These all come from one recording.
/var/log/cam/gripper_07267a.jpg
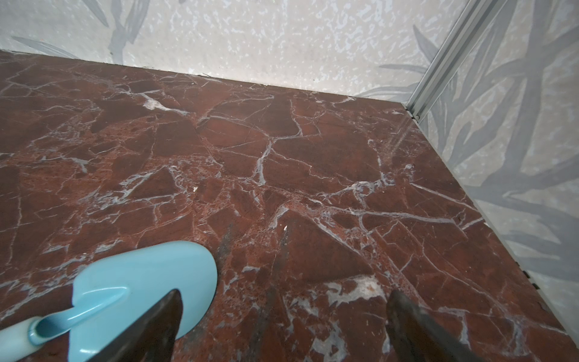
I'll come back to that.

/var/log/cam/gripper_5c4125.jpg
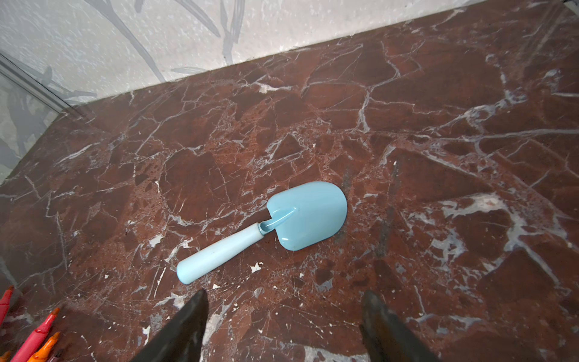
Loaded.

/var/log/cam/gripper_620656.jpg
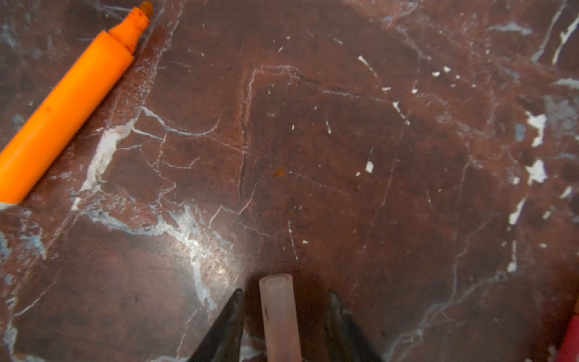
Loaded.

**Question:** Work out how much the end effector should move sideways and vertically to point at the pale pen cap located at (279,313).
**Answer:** 0.0cm to the left, 0.4cm down

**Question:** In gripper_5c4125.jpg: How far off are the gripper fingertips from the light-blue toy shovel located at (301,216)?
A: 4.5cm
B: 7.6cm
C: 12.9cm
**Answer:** C

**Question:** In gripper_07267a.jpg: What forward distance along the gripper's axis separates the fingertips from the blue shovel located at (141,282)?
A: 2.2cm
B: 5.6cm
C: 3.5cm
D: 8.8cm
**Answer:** C

